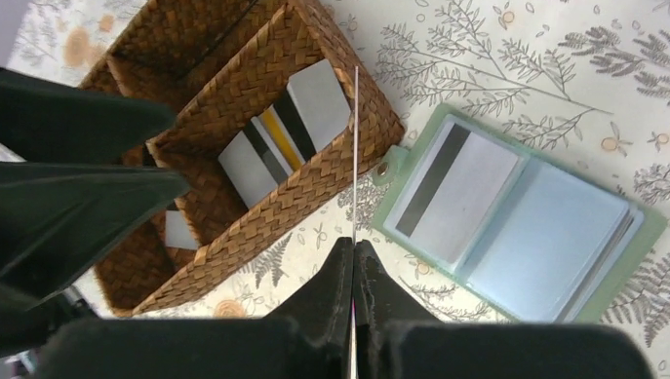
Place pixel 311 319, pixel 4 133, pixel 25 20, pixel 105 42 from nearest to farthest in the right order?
pixel 311 319 → pixel 4 133 → pixel 105 42 → pixel 25 20

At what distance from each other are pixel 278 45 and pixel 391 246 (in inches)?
6.50

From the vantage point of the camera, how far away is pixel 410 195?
1.008 feet

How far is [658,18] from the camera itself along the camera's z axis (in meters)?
0.241

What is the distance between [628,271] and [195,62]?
385 millimetres

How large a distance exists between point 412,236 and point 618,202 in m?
0.134

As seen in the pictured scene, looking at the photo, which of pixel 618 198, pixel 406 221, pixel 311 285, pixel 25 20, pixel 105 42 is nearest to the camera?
pixel 311 285

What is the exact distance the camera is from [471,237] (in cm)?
28.5

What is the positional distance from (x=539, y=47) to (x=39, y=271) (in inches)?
12.02

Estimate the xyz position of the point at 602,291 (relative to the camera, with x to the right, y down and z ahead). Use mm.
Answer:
(165, 63, 249)

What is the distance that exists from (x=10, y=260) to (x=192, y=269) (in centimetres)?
13.8

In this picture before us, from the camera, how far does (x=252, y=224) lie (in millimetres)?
293

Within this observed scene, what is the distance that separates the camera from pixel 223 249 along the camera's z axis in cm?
30.4

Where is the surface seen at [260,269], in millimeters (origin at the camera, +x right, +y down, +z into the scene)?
(-64, 70, 369)

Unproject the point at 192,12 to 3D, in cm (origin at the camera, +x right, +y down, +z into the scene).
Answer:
(-11.6, -14.5, 35.3)

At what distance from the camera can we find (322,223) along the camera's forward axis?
0.342 m

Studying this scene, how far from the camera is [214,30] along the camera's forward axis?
382 millimetres

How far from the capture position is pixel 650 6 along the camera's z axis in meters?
0.243

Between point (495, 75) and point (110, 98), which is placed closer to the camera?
point (110, 98)

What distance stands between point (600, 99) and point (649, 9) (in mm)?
59

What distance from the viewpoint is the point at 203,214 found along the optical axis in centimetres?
31.9

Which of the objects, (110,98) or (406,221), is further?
(406,221)

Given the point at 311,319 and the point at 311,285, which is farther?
the point at 311,285
